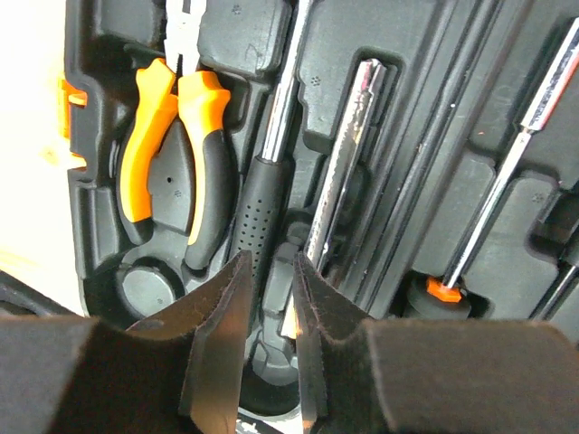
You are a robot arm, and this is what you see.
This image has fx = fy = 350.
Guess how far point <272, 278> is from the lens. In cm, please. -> It's 16.5 centimetres away.
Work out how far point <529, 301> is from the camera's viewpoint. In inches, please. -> Maybe 5.3 inches.
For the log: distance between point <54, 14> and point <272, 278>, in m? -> Roughly 0.176 metres.
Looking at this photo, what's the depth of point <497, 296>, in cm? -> Point <497, 296> sits about 13.7 centimetres away.
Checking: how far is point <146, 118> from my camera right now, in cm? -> Roughly 15.5 centimetres.
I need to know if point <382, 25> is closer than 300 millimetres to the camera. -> Yes
